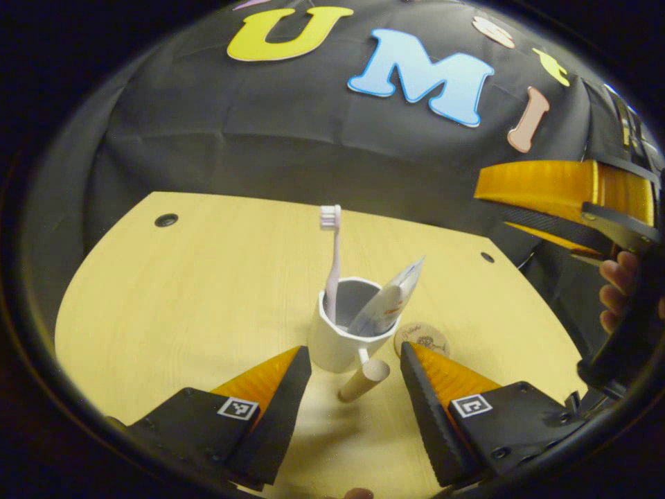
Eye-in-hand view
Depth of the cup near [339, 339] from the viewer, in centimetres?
roughly 17.9 centimetres

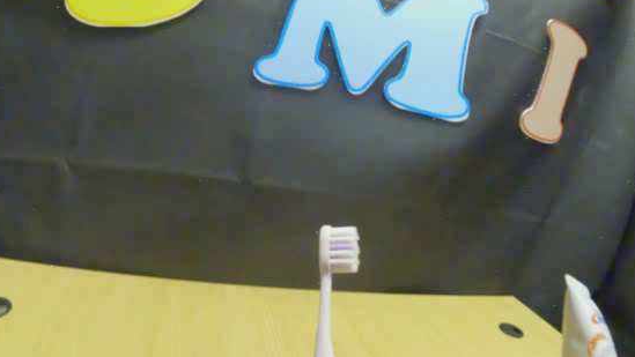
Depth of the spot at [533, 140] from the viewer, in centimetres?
roughly 71.0 centimetres

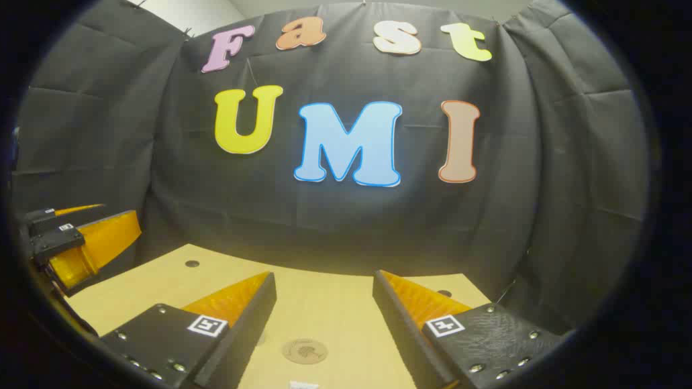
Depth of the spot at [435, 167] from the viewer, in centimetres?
roughly 66.6 centimetres

